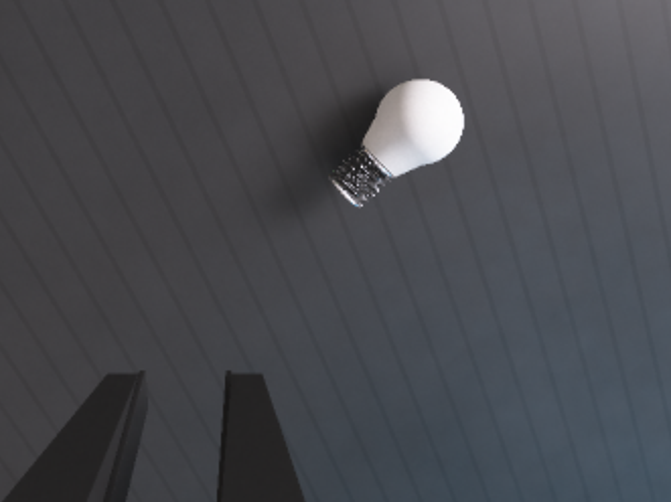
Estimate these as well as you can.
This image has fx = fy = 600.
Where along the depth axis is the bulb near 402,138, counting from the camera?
20.1 centimetres
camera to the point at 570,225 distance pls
25.6 centimetres
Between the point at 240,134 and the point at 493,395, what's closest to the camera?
the point at 240,134
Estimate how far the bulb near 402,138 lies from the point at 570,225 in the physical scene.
9.4 centimetres
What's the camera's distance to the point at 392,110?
20.0 centimetres
